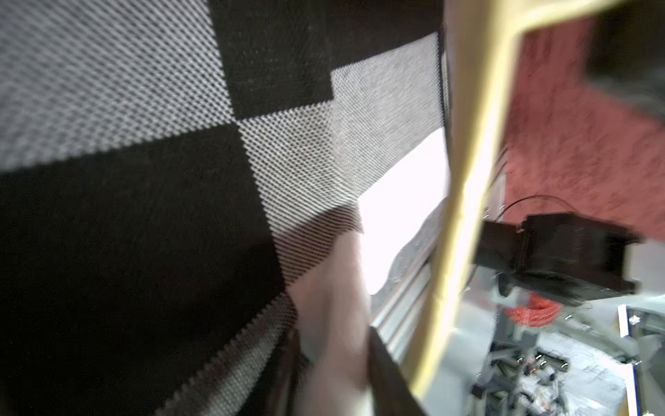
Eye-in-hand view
Q: Say how much deeper pixel (398, 339) sits than the scarf seen at (144, 180). [inches]
A: 7.3 inches.
Q: If I'm looking through this camera, how far away is pixel (131, 270), in inches?
A: 2.6 inches.
Q: Need depth of pixel (204, 230) from the camera. [inches]
A: 3.1 inches.
Q: For this image, determine the depth of pixel (238, 36). [inches]
A: 2.9 inches.
Q: How far is it from the scarf seen at (144, 180) over to pixel (404, 21), in inches?
A: 7.1 inches.
Q: camera to pixel (170, 248) distance pls
[inches]
A: 2.8 inches.
Q: Give me the depth of pixel (371, 345). [inches]
A: 3.3 inches.
